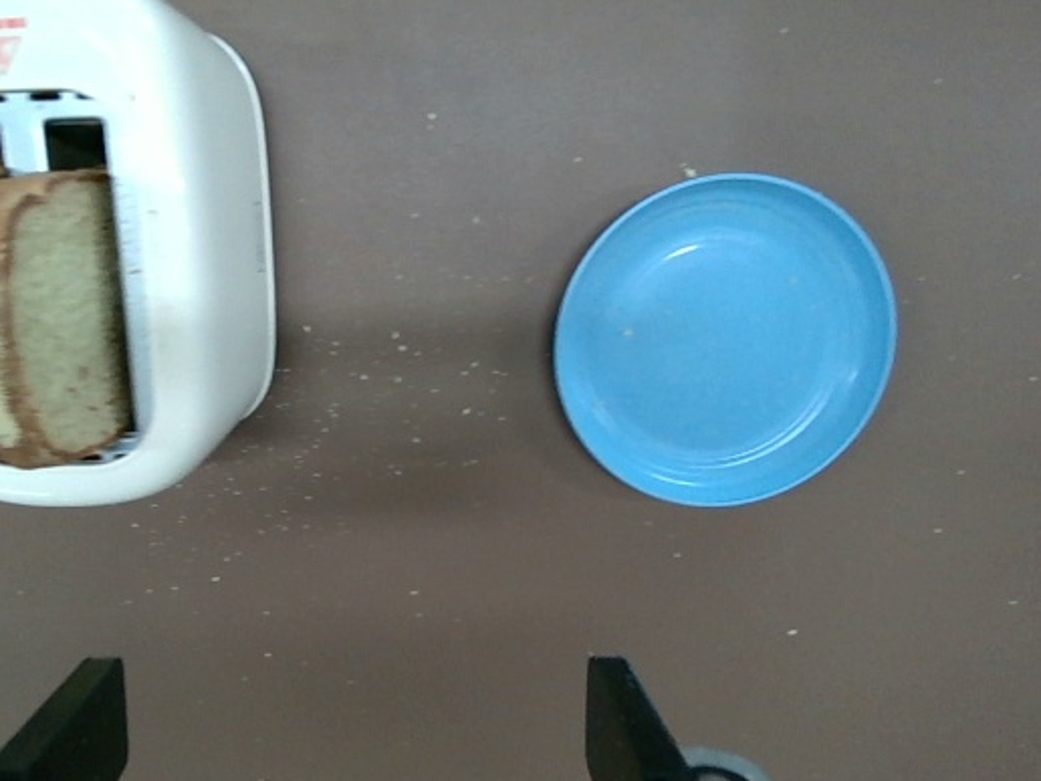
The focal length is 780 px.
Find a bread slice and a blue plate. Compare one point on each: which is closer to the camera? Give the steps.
Bread slice: at (31, 277), depth ≈ 26.2 cm
Blue plate: at (727, 329), depth ≈ 47.4 cm
Comparison: 26.2 < 47.4
Answer: bread slice
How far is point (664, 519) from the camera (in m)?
0.507
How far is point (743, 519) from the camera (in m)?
0.507
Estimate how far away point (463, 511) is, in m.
0.506
